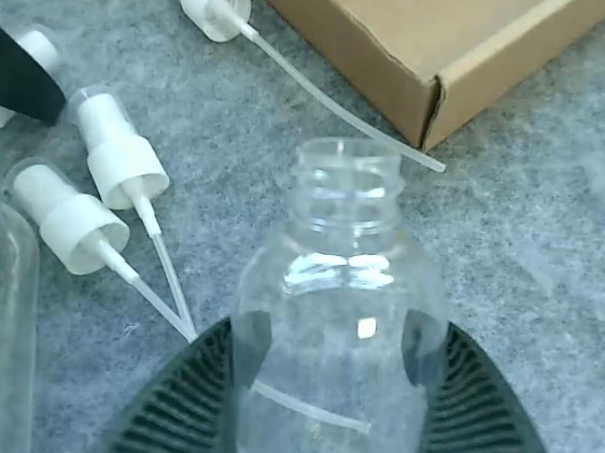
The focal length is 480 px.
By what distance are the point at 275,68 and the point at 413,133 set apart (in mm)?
66

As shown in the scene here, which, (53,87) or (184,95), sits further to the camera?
(184,95)

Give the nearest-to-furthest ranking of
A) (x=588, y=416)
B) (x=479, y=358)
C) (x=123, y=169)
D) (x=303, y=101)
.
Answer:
(x=479, y=358), (x=588, y=416), (x=123, y=169), (x=303, y=101)

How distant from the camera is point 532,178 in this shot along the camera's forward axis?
0.550ft

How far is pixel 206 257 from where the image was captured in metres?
0.171

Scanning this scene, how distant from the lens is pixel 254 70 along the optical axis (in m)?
0.198

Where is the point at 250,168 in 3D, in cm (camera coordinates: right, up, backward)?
(-1.9, 2.2, -18.2)

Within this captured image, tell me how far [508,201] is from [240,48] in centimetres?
12.2

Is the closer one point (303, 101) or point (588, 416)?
point (588, 416)

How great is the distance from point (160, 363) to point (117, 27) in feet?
0.472

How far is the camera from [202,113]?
193mm

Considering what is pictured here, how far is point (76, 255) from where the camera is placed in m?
0.164

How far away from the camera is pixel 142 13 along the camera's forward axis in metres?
0.216

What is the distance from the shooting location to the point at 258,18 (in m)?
0.208

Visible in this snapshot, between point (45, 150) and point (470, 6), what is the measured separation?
0.178 m

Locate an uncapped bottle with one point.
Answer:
(346,296)

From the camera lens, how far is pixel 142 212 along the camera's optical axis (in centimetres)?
17.1

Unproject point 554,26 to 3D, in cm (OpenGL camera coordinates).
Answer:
(8.2, 6.5, -15.4)
